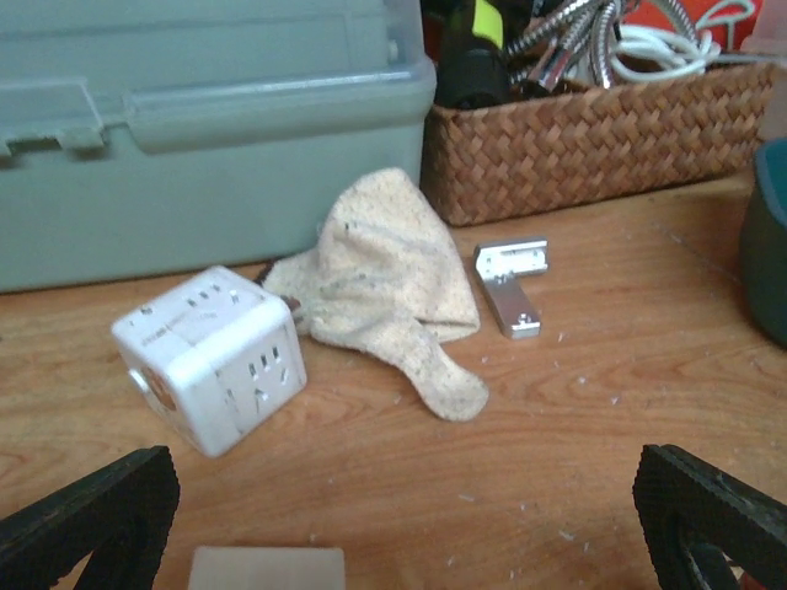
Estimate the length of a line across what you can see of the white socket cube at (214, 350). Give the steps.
True size ≈ 7.1 cm
Endpoints: (172, 289), (263, 421)
Apparent size = √((263 − 172)² + (421 − 289)²) = 160 px
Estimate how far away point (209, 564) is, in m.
0.145
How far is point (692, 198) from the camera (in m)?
0.377
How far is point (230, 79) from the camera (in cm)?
25.6
